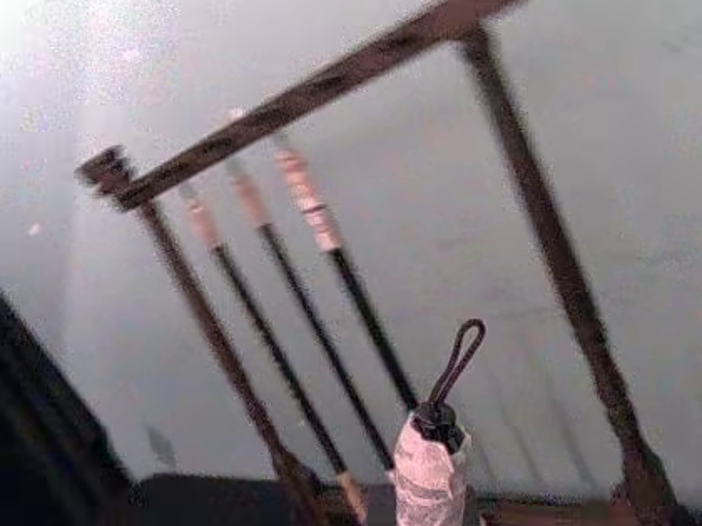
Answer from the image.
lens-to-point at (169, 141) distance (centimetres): 57.6
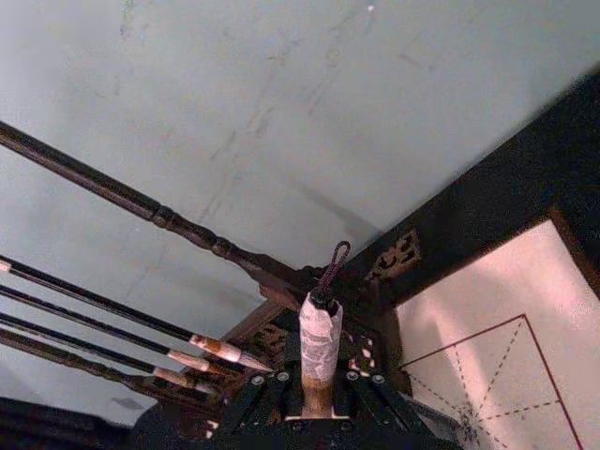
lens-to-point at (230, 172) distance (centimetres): 35.1
